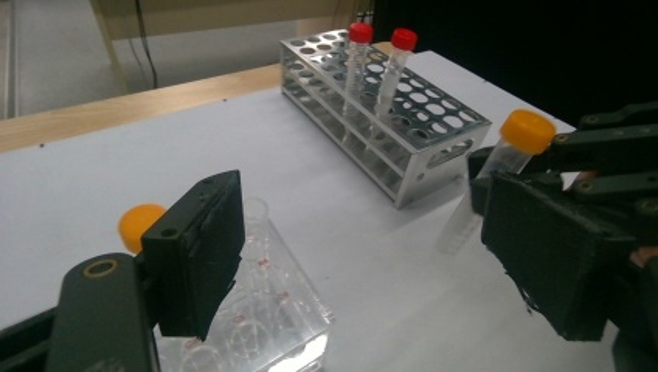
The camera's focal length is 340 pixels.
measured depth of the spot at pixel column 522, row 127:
14.6cm.
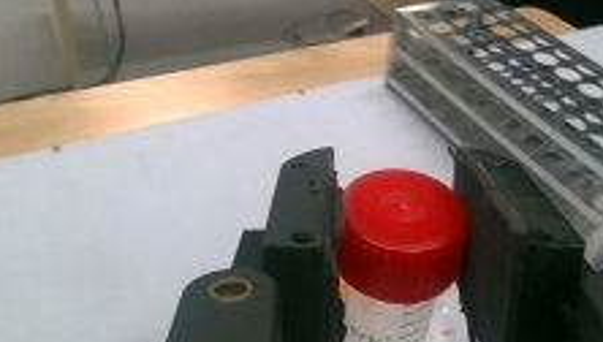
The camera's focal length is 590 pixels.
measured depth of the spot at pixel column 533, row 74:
40.9cm.
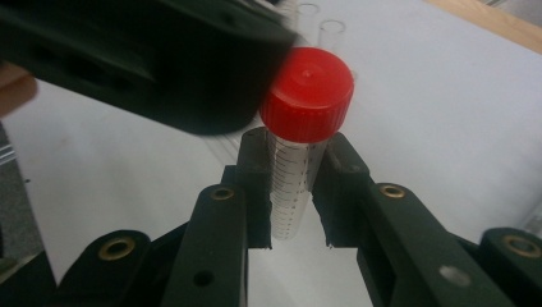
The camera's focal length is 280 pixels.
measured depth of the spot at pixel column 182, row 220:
20.8cm.
